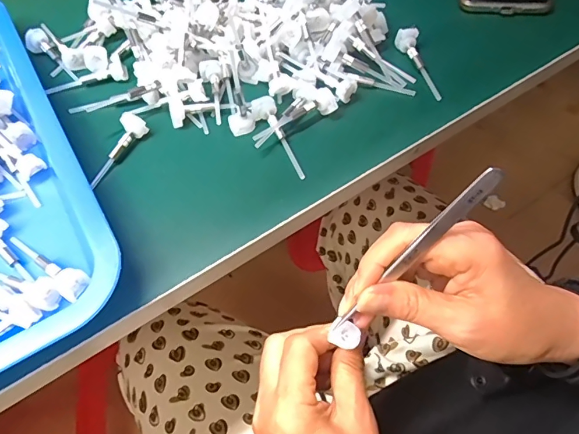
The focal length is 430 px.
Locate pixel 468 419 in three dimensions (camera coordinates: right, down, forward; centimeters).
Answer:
(13.5, 15.3, 32.7)

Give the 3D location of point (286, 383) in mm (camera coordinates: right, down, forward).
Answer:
(-1, 92, 240)

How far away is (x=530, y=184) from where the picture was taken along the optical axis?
3.812ft

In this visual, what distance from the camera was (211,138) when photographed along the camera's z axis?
0.317 metres

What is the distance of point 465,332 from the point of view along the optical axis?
0.231 metres

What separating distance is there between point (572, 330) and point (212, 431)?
322 millimetres

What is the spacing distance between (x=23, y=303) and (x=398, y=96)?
0.945 ft

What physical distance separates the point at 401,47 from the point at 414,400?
337 mm

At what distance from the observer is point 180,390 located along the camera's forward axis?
44.9cm

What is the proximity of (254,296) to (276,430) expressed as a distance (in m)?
0.793

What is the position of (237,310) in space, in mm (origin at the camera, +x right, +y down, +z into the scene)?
(-119, 215, 998)

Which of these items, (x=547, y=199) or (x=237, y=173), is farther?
(x=547, y=199)

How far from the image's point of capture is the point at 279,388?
0.791 feet

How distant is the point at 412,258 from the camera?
23.6 cm

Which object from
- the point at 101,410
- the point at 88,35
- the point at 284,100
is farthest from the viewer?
the point at 101,410

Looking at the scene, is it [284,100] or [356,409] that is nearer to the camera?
[356,409]

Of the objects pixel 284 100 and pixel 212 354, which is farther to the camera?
pixel 212 354

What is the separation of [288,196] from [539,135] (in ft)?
3.917

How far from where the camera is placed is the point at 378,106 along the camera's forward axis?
1.100 feet

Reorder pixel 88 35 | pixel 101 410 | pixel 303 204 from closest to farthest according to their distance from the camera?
pixel 303 204 < pixel 88 35 < pixel 101 410

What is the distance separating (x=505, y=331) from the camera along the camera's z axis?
230 mm

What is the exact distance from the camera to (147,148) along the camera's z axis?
0.317 meters

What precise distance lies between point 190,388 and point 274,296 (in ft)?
1.920
